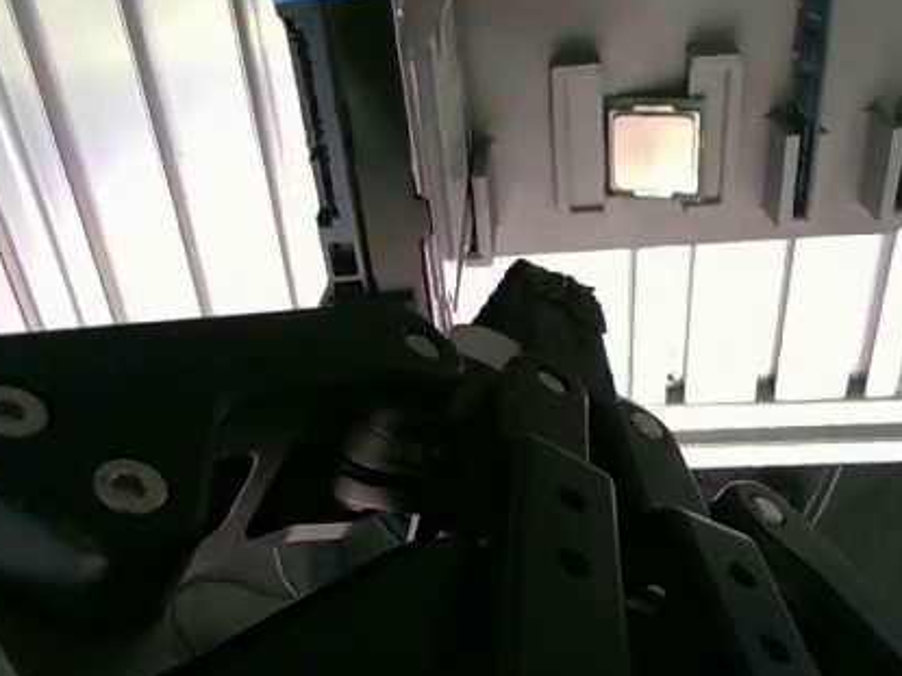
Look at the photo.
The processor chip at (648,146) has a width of 3 cm.
